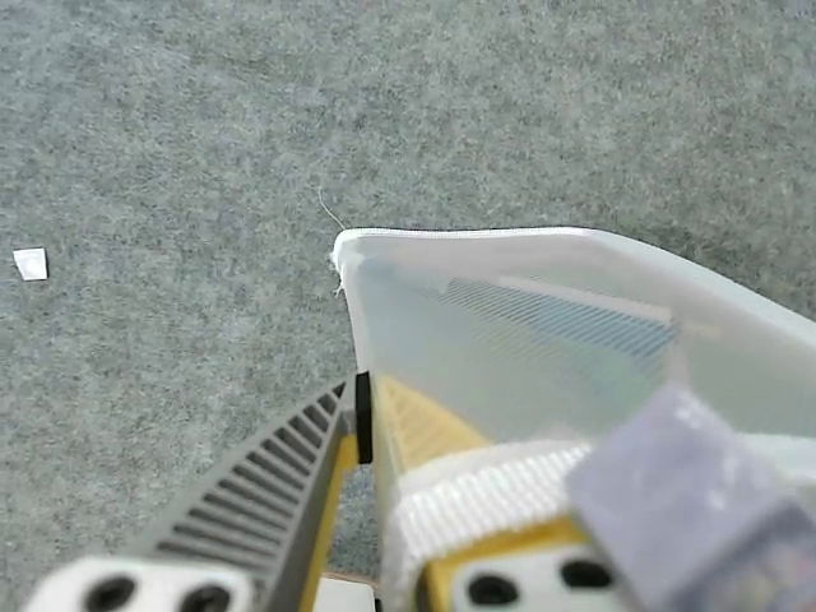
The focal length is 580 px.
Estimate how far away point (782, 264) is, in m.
0.301
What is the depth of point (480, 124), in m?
0.287
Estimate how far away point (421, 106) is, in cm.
28.5
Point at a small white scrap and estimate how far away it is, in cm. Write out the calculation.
Location: (28, 264)
Opposite edges: (29, 248), (33, 280)
Apparent size = sqrt((33 - 29)^2 + (280 - 248)^2) = 32 px
Physical size ≈ 1.5 cm
Depth = focal length * physical size / apparent size = 580 * 1.5 / 32 = 27.2 cm
